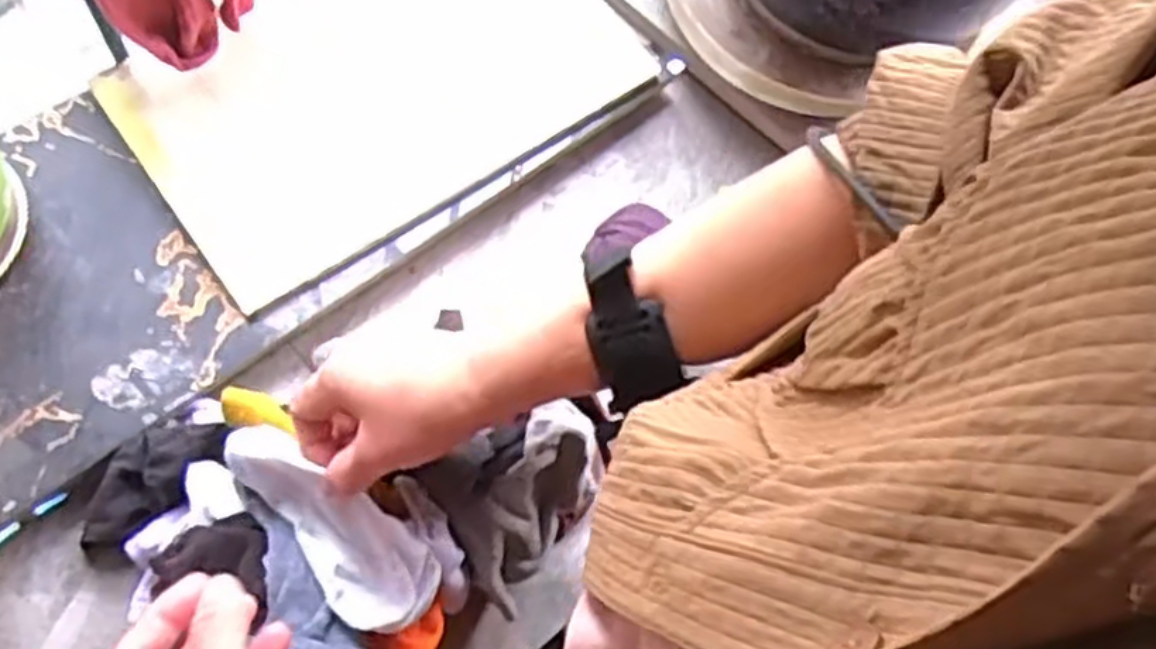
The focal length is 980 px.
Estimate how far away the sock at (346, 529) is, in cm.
51.1
